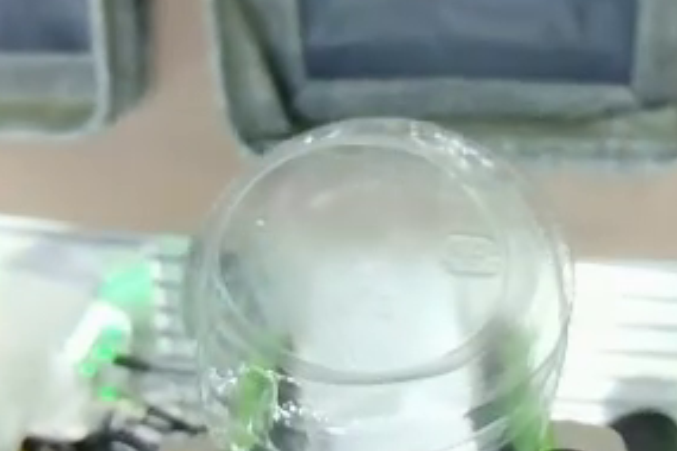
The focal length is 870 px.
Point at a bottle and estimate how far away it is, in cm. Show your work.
Pixel: (378, 259)
Edge pixels: (202, 366), (546, 423)
Apparent size = √((546 - 202)² + (423 - 366)²) = 349 px
Real size ≈ 4.4 cm
Depth = focal length · real size / apparent size = 870 · 4.4 / 349 = 11.0 cm
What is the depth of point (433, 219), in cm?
11.3
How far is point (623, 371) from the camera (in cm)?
78.2
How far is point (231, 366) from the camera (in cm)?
10.6
